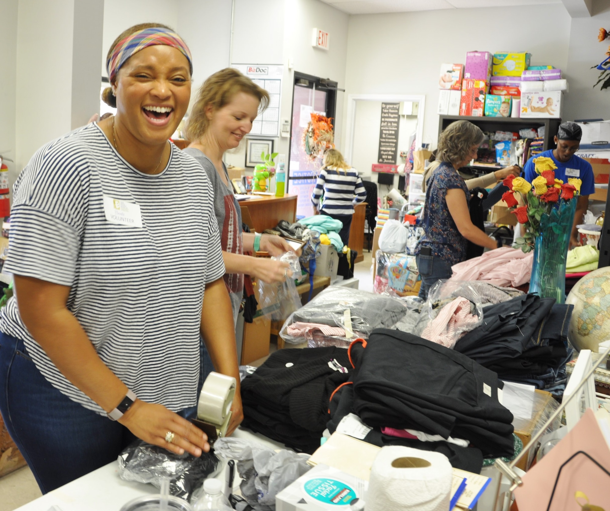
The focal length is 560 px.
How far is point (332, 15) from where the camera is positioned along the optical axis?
7.90 m

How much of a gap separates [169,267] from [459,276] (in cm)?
178

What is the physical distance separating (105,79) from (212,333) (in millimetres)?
5311

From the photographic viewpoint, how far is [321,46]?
770 centimetres

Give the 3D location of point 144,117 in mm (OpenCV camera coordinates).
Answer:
(-322, -277, 1117)

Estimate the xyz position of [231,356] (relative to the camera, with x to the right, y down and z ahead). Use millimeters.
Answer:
(-179, 246, 1350)

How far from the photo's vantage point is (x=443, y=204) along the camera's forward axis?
297 centimetres

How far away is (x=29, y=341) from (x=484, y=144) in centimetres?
679

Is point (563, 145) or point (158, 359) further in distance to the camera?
point (563, 145)

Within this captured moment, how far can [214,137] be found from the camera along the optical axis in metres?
1.98

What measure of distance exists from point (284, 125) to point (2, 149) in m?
4.33

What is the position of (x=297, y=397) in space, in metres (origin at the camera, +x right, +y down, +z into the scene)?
(-0.02, 0.35, 1.37)

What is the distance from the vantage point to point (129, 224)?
3.62 ft

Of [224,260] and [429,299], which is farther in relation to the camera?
[429,299]

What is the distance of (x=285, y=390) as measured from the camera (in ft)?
4.59

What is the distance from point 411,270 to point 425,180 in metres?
1.09

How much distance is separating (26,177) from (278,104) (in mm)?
6256

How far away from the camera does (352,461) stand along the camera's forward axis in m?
1.01

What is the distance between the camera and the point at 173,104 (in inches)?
45.2

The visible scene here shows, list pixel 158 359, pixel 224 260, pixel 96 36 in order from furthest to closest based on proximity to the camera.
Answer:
pixel 96 36, pixel 224 260, pixel 158 359

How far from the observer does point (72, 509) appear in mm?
1007

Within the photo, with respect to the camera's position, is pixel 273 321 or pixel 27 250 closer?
pixel 27 250

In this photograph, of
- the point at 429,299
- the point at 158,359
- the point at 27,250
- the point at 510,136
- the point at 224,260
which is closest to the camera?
the point at 27,250
